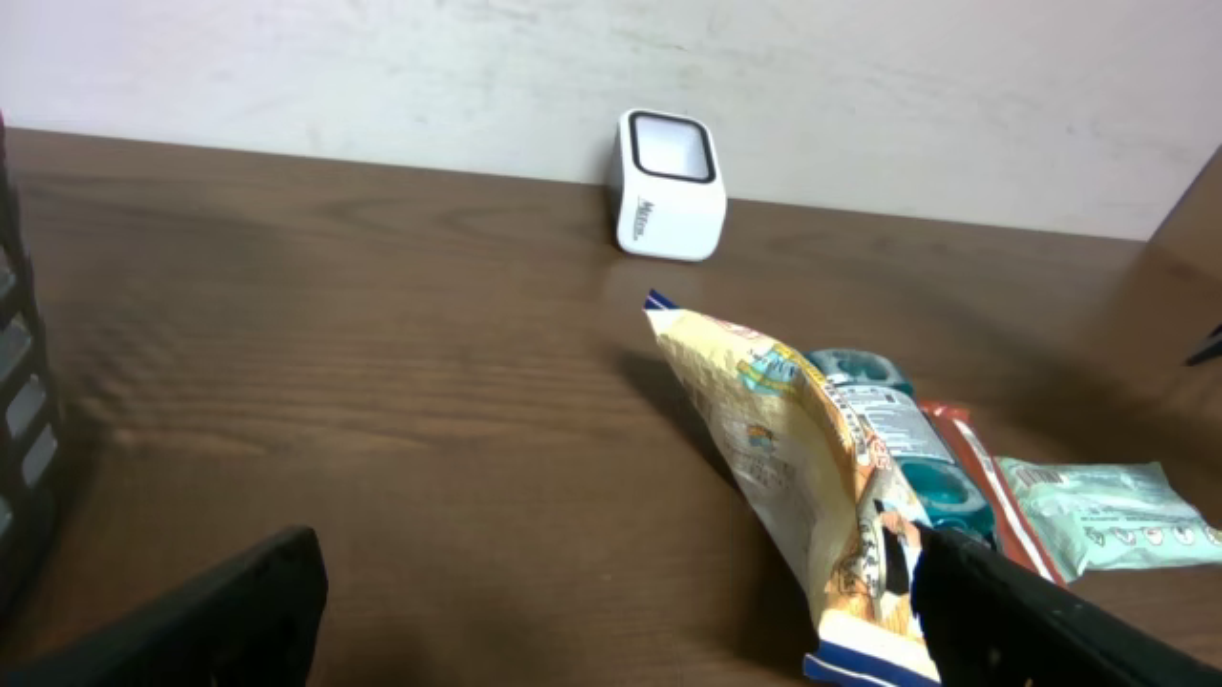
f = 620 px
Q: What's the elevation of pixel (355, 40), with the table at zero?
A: 10.1cm.
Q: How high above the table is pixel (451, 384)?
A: 0.0cm.
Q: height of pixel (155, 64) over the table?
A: 6.1cm.
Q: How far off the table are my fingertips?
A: 15.8cm.
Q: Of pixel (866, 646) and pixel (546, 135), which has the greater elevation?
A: Pixel (866, 646).
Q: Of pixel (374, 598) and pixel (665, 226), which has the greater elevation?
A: Pixel (665, 226).
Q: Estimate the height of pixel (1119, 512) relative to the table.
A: 2.7cm.
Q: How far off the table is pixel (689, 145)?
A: 7.8cm.
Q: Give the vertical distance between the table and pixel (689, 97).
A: 9.6cm.
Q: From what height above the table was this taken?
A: 24.0cm.
